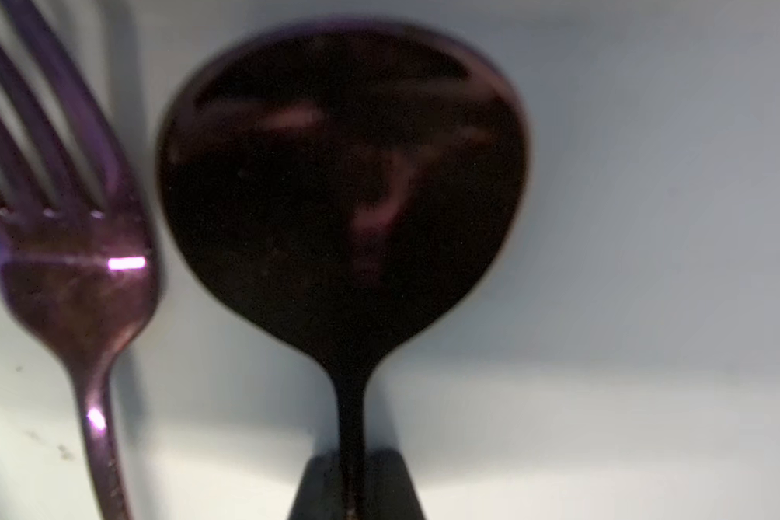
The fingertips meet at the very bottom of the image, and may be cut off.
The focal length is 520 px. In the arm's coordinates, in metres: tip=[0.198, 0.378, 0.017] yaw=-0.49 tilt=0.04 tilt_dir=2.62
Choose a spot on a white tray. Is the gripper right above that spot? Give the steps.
White tray: pixel (726, 156)
Where the gripper would land: (365, 508)
Gap right in the picture ≈ 0.045 m
Gap up in the picture ≈ 0.062 m
Picture right, in the arm's axes = (cos(yaw), sin(yaw)) = (cos(-0.49), sin(-0.49)) = (0.882, -0.471)
Picture up, in the arm's axes = (-sin(yaw), cos(yaw)) = (0.471, 0.882)
Move = gap right × picture right + gap up × picture up = 0.045 × (0.882, -0.471) + 0.062 × (0.471, 0.882) = (0.069, 0.033) m
New position = tip + move = (0.198, 0.378) + (0.069, 0.033) = (0.267, 0.411) m
Distance to move = √(0.069² + 0.033²) = 0.076 m
Lined up (within 0.02 m)? 0.076 ≥ 0.02, so no
